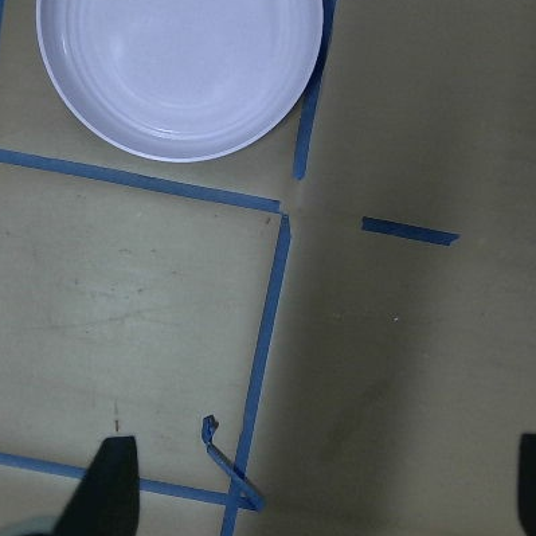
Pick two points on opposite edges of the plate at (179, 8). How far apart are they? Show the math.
Real span ≈ 20.1 cm
Edge pixels: (36, 27), (321, 27)
Span in pixels = 321 - 36 = 285 px
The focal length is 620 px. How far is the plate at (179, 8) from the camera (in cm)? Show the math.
Depth = focal length · real span / span in pixels = 620 · 20.1 / 285 = 43.7 cm
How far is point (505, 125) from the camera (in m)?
0.464
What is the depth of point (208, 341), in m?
0.485
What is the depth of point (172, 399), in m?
0.491
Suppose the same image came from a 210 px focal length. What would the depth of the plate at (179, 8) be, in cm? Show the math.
Depth = focal length · real span / span in pixels = 210 · 20.1 / 285 = 14.8 cm
